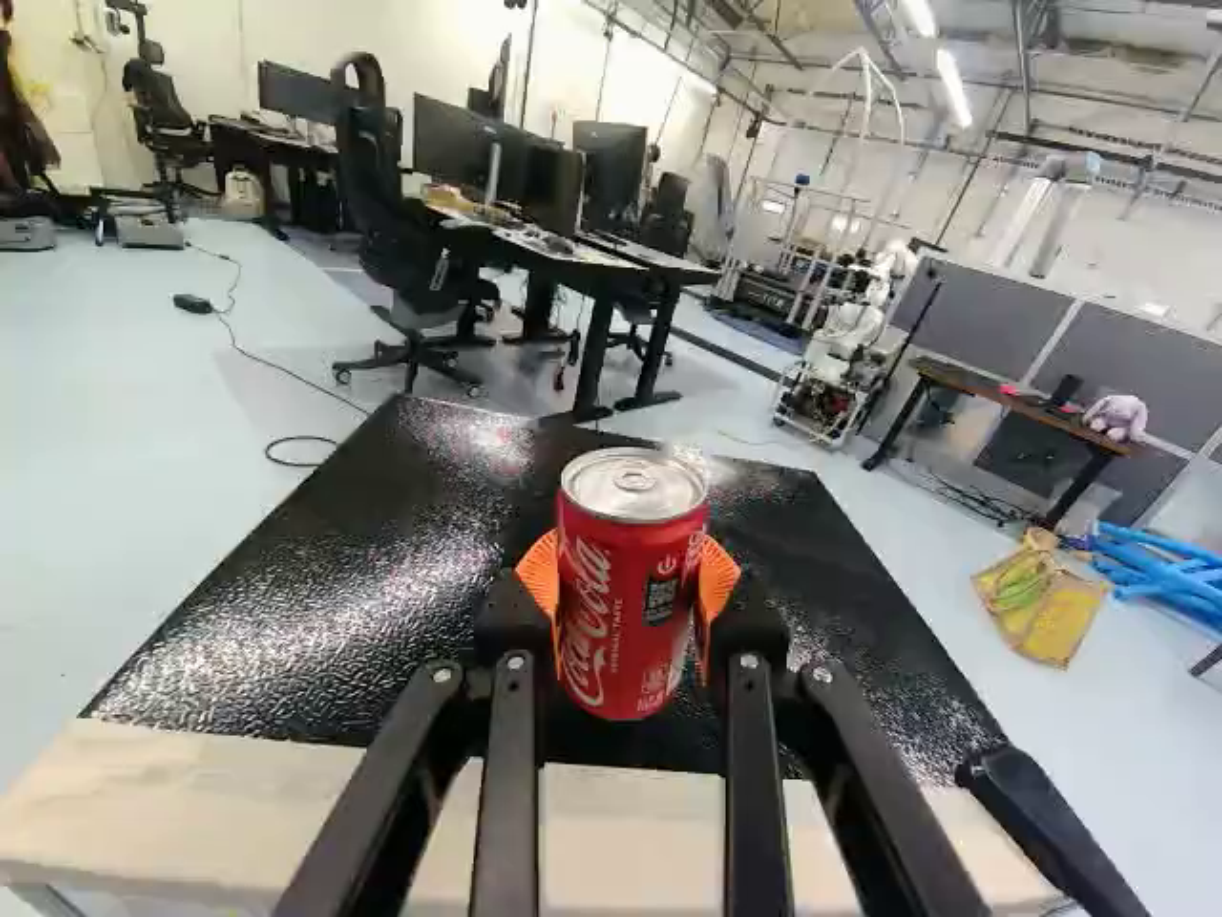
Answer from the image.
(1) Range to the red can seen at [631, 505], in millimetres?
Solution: About 154 millimetres
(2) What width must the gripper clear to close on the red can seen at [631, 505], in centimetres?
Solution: About 5.0 centimetres
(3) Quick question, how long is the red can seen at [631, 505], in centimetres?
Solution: About 11.1 centimetres
